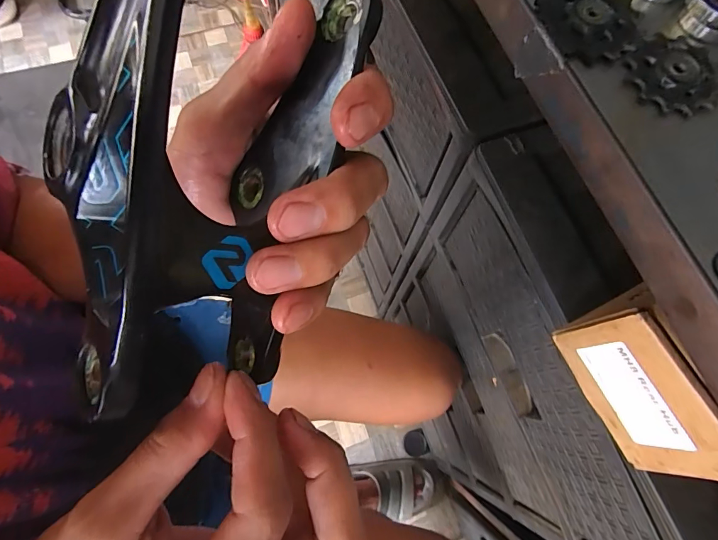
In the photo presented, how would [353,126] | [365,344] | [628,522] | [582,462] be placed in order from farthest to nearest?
[365,344] → [582,462] → [628,522] → [353,126]

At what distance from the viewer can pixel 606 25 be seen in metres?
0.200

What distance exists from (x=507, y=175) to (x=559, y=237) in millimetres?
62

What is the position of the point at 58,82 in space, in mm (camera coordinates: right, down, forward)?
(-921, -575, 1229)

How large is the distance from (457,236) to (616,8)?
22.8cm

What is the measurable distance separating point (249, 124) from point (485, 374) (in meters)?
0.382

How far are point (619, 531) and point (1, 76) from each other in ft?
5.726

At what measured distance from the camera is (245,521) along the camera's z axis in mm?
130

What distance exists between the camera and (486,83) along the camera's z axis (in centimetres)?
32.7

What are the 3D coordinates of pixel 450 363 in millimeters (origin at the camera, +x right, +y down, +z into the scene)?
(114, 116, 503)

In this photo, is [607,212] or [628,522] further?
[628,522]

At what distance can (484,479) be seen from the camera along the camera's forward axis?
2.001 feet

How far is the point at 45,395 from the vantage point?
0.841 ft

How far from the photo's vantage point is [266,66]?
15.6 centimetres

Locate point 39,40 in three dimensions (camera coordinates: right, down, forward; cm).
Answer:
(-100.0, -71.7, 125.5)

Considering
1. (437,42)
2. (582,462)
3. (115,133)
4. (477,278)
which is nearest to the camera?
(115,133)

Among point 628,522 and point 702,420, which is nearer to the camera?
point 702,420

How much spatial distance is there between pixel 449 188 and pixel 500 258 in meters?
0.092

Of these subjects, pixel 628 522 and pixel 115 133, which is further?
pixel 628 522

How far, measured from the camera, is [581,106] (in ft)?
0.579

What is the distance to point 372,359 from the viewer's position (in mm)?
472

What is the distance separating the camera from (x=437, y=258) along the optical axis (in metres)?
0.490

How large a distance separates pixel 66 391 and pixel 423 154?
37.2 centimetres
